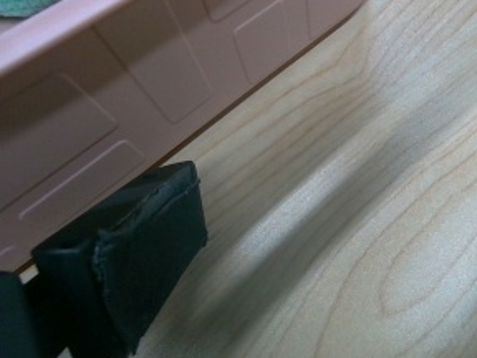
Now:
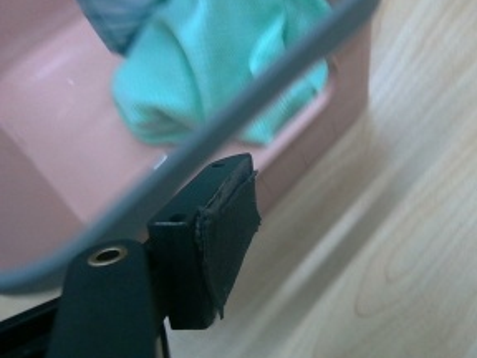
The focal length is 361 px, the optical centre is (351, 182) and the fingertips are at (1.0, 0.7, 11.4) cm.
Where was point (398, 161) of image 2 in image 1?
[416, 92]
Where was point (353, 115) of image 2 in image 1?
[344, 11]
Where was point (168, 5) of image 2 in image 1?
out of view
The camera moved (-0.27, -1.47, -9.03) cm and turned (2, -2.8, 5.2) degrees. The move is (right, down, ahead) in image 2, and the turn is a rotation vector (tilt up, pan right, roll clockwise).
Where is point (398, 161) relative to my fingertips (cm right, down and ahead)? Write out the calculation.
In image 1: (416, 92)
Lens distortion: small
With the camera's turn undone = (416, 92) rotated by (-2, 2.8, -5.2) degrees = (426, 98)
Parallax in y = 98 − 161 = -63 px
Pixels from centre = 98 − 182 = -84 px
Depth = (focal length × move down − pixels from centre × move ahead) ÷ parallax = (361 × (-1.47) − (-84) × (-9.03)) ÷ (-63) = (-530.67 − 758.52) ÷ (-63) = -1289.19 ÷ (-63) = 20.5 cm
Right of the camera = (x − centre x) × depth ÷ focal length = (398 − 351) × 20.5 ÷ 361 = 2.7 cm
Down from the camera = (y − centre y) × depth ÷ focal length = (161 − 182) × 20.5 ÷ 361 = -1.2 cm
From the fingertips = (right, down, depth) − fingertips = (2.7, -1.2, 20.5) − (1.0, 0.7, 11.4) = (1.7, -1.9, 9.1) cm
Would the fingertips close on that exact spot? no
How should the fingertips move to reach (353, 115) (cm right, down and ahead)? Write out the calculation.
In image 1: (344, 11)
Lens distortion: small
With the camera's turn undone = (344, 11) rotated by (-2, 2.8, -5.2) degrees = (347, 27)
Parallax in y = 27 − 115 = -88 px
Pixels from centre = 27 − 182 = -155 px
Depth = (focal length × move down − pixels from centre × move ahead) ÷ parallax = (361 × (-1.47) − (-155) × (-9.03)) ÷ (-88) = (-530.67 − 1399.65) ÷ (-88) = -1930.32 ÷ (-88) = 21.9 cm
Right of the camera = (x − centre x) × depth ÷ focal length = (353 − 351) × 21.9 ÷ 361 = 0.1 cm
Down from the camera = (y − centre y) × depth ÷ focal length = (115 − 182) × 21.9 ÷ 361 = -4.1 cm
From the fingertips = (right, down, depth) − fingertips = (0.1, -4.1, 21.9) − (1.0, 0.7, 11.4) = (-0.9, -4.8, 10.5) cm
Would the fingertips close on that exact spot? no
